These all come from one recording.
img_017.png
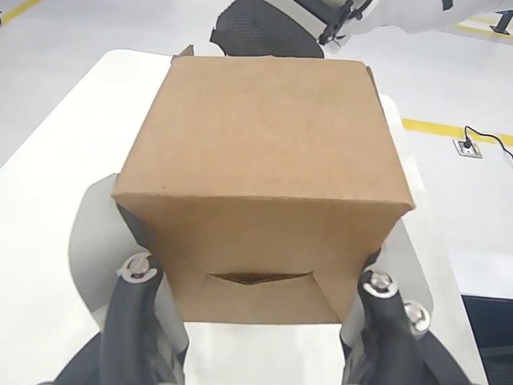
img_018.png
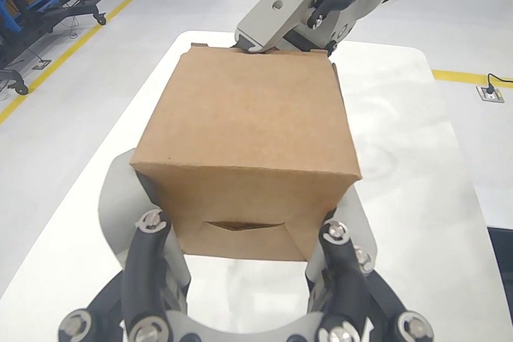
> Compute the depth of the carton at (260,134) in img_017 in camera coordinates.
About 3.8 inches from the camera.
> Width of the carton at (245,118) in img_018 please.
That'd be about 3.1 inches.
